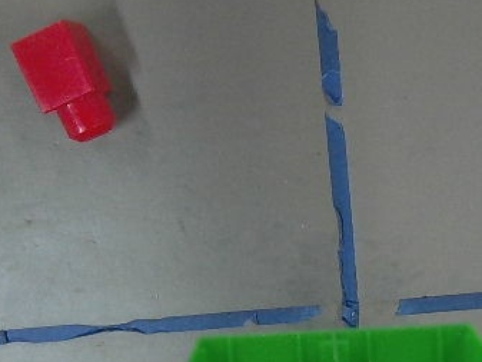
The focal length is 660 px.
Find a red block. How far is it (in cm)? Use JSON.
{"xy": [60, 65], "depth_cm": 33.0}
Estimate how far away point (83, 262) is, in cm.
39.1
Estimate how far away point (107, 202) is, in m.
0.381
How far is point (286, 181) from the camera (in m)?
0.373
